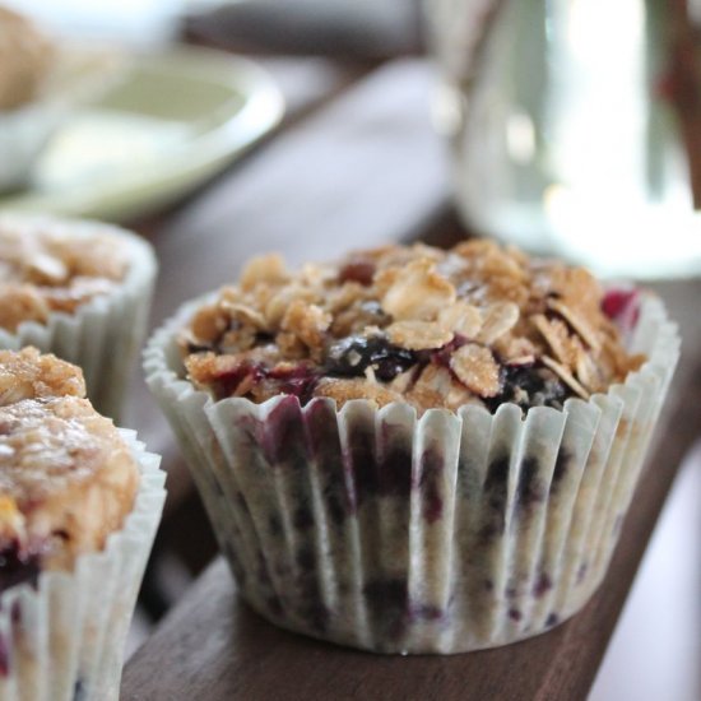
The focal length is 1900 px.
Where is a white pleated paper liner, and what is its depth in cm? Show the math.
Position in the image: (417, 501)
Endpoints: (207, 505), (627, 501)
Size in pixels = √((627 − 207)² + (505 − 501)²) = 420 px
True size ≈ 5.7 cm
Distance = focal length × true size ÷ size in pixels = 1900 × 5.7 ÷ 420 = 25.8 cm
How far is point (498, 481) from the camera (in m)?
0.254
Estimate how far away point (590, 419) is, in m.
0.253
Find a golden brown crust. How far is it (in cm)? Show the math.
Position in the image: (411, 332)
Endpoints: (181, 335), (617, 332)
Size in pixels = √((617 − 181)² + (335 − 332)²) = 436 px
True size ≈ 6.1 cm
Distance = focal length × true size ÷ size in pixels = 1900 × 6.1 ÷ 436 = 26.6 cm
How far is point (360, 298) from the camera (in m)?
0.273
